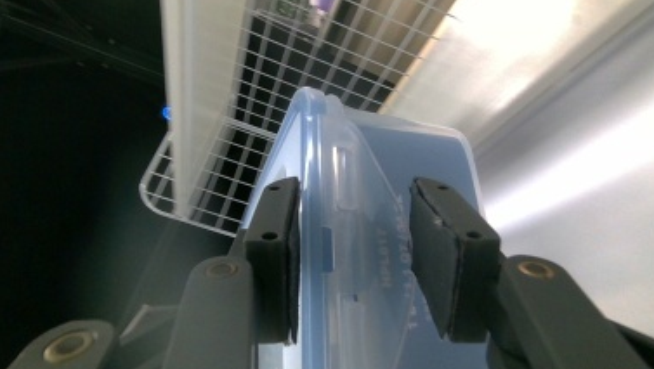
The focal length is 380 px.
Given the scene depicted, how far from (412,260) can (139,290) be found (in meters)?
1.344

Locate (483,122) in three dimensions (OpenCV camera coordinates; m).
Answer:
(0.090, -0.036, 0.219)

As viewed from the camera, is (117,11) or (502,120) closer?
(502,120)

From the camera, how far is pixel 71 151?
53.48 inches

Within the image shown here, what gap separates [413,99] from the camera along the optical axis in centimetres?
34.8

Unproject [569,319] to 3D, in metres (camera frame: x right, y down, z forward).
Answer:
(0.036, 0.020, 0.056)

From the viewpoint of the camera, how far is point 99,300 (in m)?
1.193

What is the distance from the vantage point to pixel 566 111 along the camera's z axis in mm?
174

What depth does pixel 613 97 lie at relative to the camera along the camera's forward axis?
151 mm

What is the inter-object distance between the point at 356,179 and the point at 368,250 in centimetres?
2.1

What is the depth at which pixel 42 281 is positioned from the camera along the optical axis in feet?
3.784

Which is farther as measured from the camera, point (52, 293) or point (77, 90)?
point (77, 90)

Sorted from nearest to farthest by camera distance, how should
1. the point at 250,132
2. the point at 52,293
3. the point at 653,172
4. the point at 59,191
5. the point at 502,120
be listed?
the point at 653,172 < the point at 502,120 < the point at 250,132 < the point at 52,293 < the point at 59,191

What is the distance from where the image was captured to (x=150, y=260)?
4.273 ft

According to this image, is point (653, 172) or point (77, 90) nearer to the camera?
point (653, 172)

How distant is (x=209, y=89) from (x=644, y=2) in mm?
272

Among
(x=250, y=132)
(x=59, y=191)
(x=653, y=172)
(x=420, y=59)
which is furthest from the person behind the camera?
(x=59, y=191)

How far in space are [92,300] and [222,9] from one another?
124.7cm

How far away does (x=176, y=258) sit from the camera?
1317mm

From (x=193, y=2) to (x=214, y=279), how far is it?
0.173 m

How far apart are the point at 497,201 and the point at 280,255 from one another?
0.534ft

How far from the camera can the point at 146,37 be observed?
143.1cm

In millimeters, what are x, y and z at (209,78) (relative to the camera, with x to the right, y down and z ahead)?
(-92, -83, 294)
